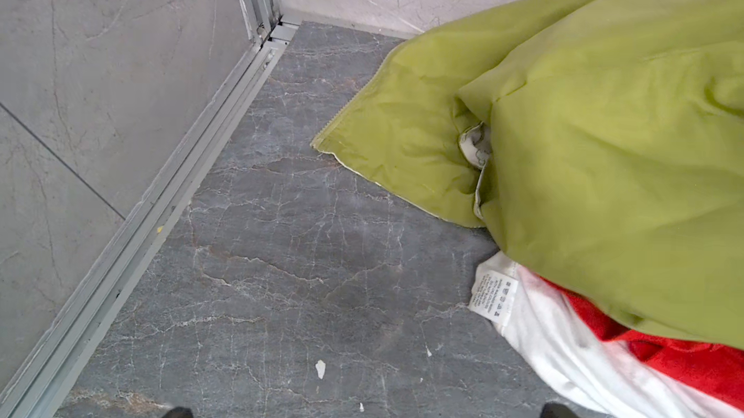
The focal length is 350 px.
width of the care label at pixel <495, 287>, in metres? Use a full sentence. Width-wise, the care label at pixel <495, 287> comes in at 0.03 metres.
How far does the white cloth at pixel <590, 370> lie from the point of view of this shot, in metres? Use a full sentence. The range from the camera to the white cloth at pixel <590, 370> is 0.21 metres.
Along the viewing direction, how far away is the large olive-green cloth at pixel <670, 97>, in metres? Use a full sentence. From where the picture was taken, the large olive-green cloth at pixel <670, 97> is about 0.20 metres away.
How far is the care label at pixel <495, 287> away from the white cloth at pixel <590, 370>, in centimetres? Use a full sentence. In the real scene, the care label at pixel <495, 287> and the white cloth at pixel <590, 370> are separated by 7 centimetres, point to point.
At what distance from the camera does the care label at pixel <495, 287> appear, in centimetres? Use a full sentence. The z-distance from the camera to the care label at pixel <495, 287> is 23 centimetres.
